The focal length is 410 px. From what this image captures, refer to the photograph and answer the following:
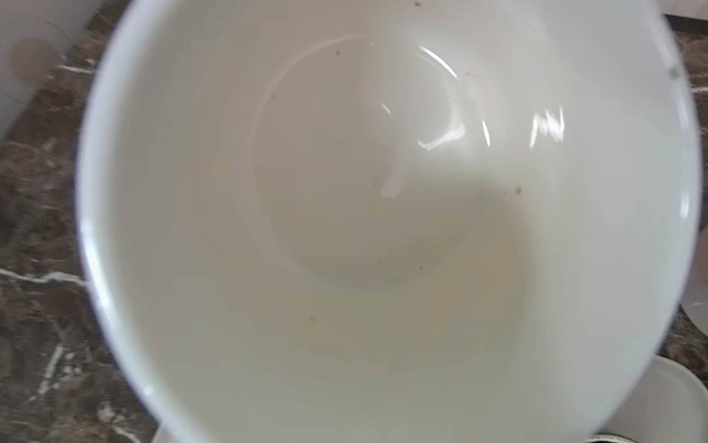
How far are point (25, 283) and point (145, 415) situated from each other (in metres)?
0.191

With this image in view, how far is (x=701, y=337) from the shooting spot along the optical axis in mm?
269

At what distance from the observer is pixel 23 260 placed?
0.475 m

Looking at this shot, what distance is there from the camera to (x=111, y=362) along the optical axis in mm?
408

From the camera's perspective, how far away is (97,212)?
0.187 feet

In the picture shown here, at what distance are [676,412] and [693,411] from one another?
11 mm

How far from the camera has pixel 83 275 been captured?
448mm

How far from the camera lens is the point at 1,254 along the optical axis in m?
0.485

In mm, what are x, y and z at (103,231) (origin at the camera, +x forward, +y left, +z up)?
(57, 30, -1)

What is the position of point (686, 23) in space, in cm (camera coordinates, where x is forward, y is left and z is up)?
(34.8, -33.3, 18.5)

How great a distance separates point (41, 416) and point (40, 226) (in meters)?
0.176

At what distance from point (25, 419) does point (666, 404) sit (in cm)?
51.2

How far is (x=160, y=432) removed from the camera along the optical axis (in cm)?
36.1

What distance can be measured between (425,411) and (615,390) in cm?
3.1

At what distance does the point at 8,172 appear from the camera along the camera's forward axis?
0.524 m

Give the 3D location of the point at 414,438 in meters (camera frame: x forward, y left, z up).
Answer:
(0.068, -0.010, -0.032)

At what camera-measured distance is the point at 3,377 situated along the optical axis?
17.13 inches

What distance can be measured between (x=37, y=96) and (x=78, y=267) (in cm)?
23.9
